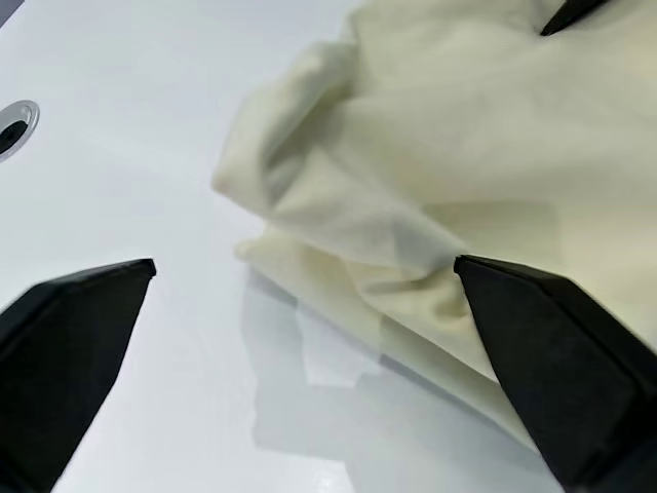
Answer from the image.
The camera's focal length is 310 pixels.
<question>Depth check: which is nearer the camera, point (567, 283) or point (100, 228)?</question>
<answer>point (567, 283)</answer>
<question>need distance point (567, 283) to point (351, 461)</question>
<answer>around 4.0 inches</answer>
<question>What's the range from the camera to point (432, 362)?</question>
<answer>around 4.4 inches</answer>
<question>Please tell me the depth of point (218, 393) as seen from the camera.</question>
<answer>around 5.6 inches</answer>
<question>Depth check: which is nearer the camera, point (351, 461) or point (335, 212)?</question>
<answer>point (335, 212)</answer>
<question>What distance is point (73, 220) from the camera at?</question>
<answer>around 8.1 inches</answer>
